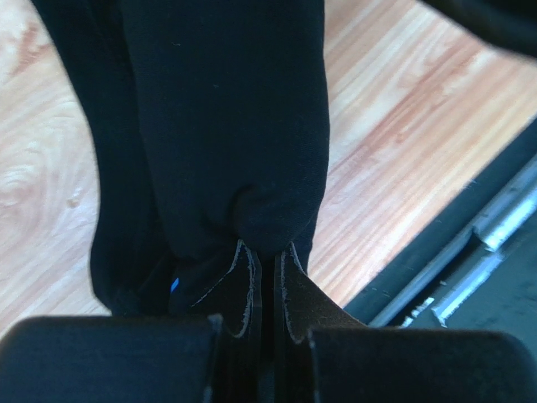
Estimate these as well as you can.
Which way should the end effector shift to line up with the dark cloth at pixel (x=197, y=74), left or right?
Left
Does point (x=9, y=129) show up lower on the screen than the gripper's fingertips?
No
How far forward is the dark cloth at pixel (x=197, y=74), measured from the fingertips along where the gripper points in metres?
0.03 m
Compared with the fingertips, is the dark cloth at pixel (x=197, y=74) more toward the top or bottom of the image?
Top
